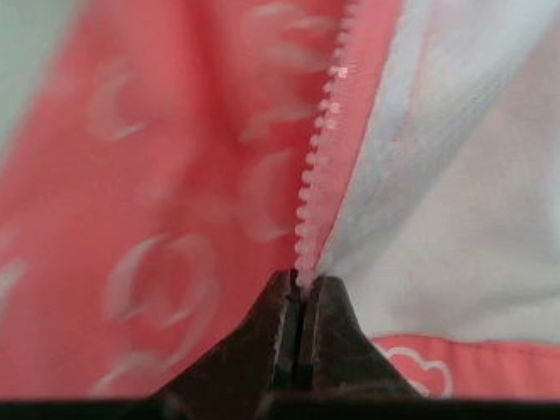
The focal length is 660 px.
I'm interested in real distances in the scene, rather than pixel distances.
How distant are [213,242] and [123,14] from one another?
72mm

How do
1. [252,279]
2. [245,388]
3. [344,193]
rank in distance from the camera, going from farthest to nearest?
[252,279] → [344,193] → [245,388]

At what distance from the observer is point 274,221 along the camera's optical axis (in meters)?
0.191

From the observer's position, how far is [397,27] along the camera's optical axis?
133 mm

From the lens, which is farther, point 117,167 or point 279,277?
point 117,167

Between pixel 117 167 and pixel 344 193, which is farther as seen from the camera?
pixel 117 167

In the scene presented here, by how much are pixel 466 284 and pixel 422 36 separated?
0.197ft

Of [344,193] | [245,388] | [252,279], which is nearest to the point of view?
[245,388]

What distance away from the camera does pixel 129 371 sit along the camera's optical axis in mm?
200

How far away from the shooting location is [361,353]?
9.6 centimetres

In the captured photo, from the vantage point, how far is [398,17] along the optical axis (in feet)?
0.438

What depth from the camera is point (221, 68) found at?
19.4 cm

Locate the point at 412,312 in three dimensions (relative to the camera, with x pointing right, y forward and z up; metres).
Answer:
(0.033, 0.164, -0.026)

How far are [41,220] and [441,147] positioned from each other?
129 mm

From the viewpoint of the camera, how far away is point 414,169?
0.467ft

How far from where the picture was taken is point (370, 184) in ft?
0.448

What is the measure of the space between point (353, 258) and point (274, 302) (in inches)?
1.31

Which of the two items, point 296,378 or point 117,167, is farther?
point 117,167

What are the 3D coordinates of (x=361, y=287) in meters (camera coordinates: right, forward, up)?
(0.020, 0.161, -0.019)

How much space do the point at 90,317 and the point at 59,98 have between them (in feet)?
0.224

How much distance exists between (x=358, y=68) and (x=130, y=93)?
3.58 inches

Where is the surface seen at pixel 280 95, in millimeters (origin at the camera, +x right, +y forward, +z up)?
(1, 188, 32)

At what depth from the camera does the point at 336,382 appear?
0.280 feet
